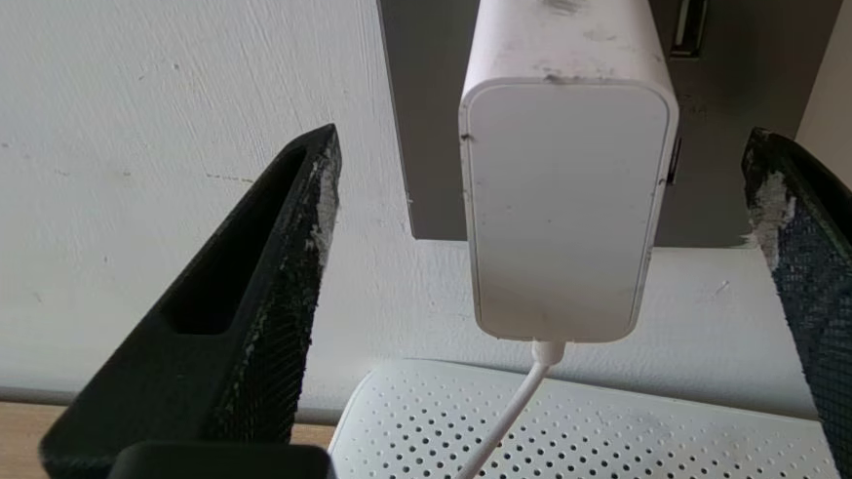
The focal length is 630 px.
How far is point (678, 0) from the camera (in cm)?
11.2
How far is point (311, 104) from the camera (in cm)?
14.3
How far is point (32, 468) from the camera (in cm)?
21.5
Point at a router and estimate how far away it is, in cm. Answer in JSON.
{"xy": [646, 447], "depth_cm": 20.4}
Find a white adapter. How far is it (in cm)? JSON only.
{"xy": [566, 204], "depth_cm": 9.1}
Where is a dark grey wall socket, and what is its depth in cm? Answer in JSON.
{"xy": [431, 9], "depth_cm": 11.6}
